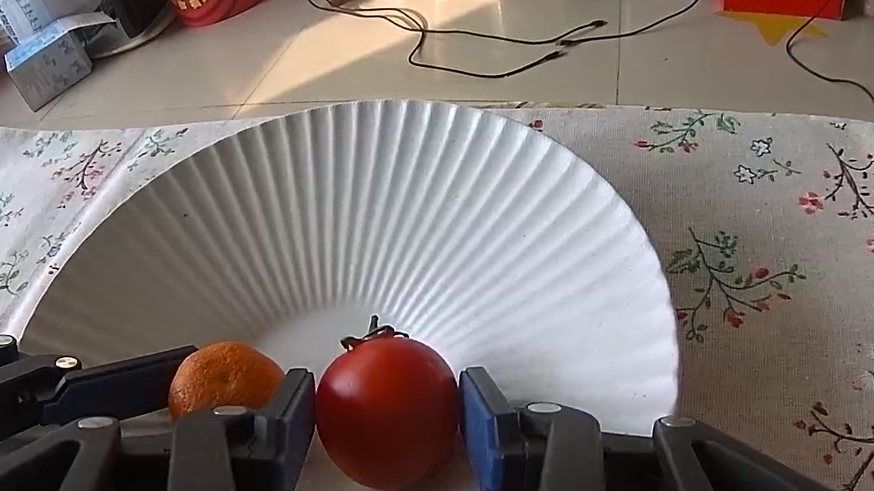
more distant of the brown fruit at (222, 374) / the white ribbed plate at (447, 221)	the white ribbed plate
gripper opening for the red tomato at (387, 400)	0.04 m
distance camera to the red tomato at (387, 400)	0.14 m
